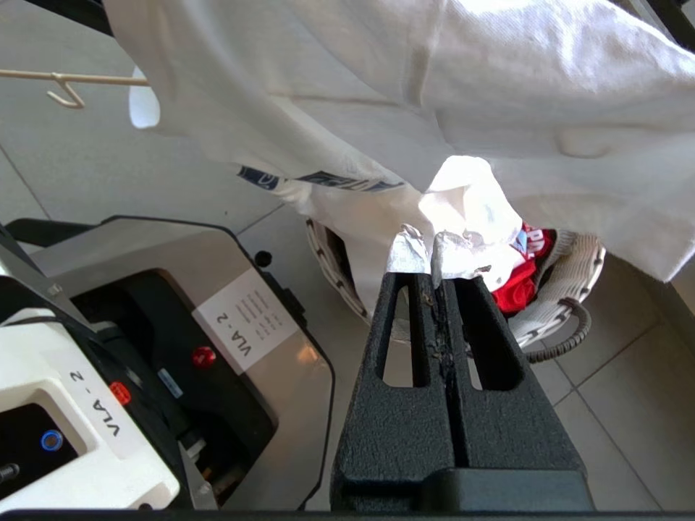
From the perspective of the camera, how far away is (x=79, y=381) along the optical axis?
389 mm

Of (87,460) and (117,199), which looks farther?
(117,199)

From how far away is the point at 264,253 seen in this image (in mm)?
715

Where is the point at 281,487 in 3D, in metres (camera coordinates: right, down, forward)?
(-0.081, 0.287, 0.601)

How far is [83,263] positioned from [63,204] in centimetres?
33.6

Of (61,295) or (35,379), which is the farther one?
(61,295)

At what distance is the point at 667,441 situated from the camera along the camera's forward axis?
33.45 inches

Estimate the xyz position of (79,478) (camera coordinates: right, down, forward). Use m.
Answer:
(-0.172, 0.141, 0.317)

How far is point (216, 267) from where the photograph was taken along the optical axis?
2.068 feet

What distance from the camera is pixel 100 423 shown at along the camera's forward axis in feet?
1.24

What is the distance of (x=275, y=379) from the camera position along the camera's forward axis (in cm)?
61.5

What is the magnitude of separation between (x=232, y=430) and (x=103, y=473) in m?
0.28

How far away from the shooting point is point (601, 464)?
0.84m

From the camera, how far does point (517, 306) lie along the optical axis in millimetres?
550

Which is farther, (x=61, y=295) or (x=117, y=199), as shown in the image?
(x=117, y=199)

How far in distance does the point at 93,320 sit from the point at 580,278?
63.3 centimetres

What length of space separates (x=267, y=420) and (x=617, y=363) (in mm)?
681

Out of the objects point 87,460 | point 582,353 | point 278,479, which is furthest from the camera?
point 582,353

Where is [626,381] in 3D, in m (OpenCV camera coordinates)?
(0.545, 0.237, 0.866)

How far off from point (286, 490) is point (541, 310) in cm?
39.5

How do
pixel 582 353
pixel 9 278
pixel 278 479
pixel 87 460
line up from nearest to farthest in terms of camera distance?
pixel 87 460
pixel 9 278
pixel 278 479
pixel 582 353

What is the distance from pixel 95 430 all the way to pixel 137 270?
0.974 ft

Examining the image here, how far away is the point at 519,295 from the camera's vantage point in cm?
55.0
